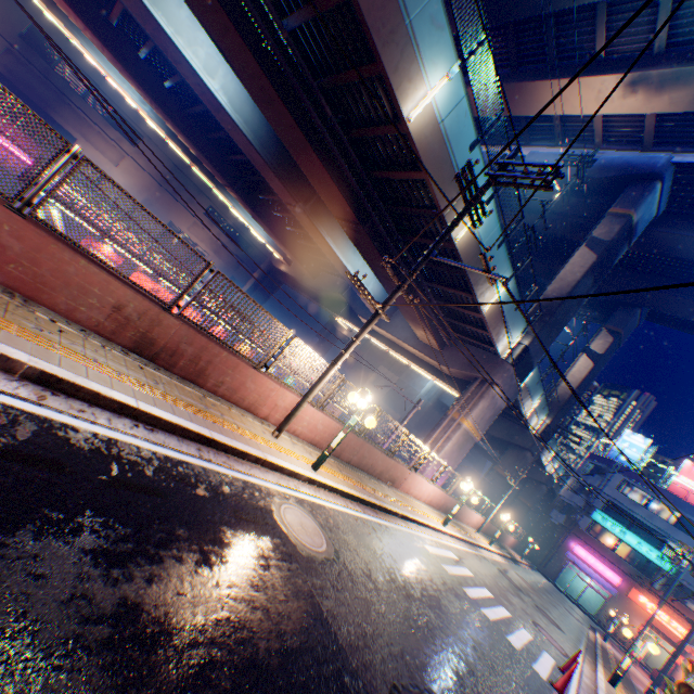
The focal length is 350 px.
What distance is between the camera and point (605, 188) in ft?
79.0

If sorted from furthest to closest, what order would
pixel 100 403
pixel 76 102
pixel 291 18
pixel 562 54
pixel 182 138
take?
pixel 76 102 → pixel 182 138 → pixel 562 54 → pixel 291 18 → pixel 100 403

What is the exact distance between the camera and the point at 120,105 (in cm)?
3703

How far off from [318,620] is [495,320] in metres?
17.4

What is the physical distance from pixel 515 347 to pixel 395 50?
1696 centimetres

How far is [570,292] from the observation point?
846 inches

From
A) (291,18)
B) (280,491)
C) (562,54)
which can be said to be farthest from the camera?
(562,54)

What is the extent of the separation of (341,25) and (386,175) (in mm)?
4690

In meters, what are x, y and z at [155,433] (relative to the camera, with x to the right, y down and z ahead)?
(-2.84, 1.28, 5.15)

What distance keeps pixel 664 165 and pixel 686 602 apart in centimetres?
4065

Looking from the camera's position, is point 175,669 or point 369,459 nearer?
point 175,669

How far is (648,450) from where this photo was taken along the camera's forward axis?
140 ft

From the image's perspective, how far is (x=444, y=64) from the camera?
10.4m

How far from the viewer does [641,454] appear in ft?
134

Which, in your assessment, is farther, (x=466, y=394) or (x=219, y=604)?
(x=466, y=394)

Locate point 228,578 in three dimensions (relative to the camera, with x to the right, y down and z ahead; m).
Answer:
(-1.28, 2.49, 3.73)

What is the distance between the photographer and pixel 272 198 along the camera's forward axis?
26.9 meters

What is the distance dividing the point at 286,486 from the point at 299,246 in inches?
1114

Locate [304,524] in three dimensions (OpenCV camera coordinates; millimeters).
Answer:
(-765, 3165, 6195)

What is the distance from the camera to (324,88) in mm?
11477

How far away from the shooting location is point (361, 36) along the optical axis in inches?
375

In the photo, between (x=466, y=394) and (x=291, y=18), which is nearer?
(x=291, y=18)

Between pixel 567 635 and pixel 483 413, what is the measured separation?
10916mm
